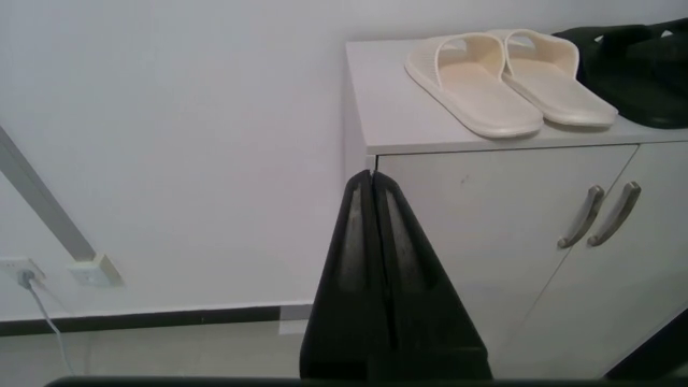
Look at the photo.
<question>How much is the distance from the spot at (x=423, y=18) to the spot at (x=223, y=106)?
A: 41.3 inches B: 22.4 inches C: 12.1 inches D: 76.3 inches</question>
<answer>C: 12.1 inches</answer>
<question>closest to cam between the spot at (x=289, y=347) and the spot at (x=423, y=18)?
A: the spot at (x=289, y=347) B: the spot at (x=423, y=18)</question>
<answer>B: the spot at (x=423, y=18)</answer>
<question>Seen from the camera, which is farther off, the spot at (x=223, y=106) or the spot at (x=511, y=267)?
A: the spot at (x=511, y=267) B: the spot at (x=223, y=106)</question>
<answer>B: the spot at (x=223, y=106)</answer>
